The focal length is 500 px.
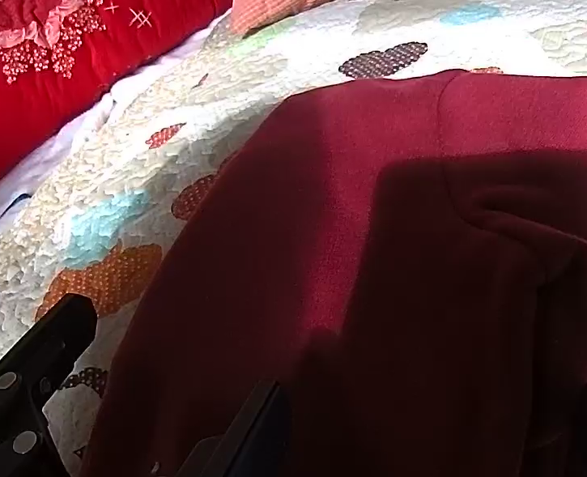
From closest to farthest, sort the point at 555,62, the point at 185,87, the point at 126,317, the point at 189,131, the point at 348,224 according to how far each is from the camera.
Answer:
1. the point at 348,224
2. the point at 126,317
3. the point at 555,62
4. the point at 189,131
5. the point at 185,87

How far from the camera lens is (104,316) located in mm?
295

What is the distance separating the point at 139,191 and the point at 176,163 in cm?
3.9

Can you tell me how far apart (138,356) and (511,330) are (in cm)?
13.6

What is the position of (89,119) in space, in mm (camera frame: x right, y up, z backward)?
(-286, 160, -633)

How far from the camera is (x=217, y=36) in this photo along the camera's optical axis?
0.646 m

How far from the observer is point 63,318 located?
0.494ft

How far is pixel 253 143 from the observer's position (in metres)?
0.255

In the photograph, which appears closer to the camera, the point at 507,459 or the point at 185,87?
the point at 507,459

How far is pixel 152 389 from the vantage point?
0.551 feet

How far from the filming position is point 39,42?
0.590 metres

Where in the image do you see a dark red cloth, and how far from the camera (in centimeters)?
(421, 336), 12.1 centimeters

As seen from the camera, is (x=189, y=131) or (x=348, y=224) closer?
(x=348, y=224)

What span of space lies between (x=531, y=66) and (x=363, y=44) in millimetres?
179

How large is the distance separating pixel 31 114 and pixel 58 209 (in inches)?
9.55

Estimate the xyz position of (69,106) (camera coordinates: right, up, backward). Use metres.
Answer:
(-0.326, 0.182, -0.641)

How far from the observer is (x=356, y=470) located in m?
0.110

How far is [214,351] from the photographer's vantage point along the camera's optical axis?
6.51 inches
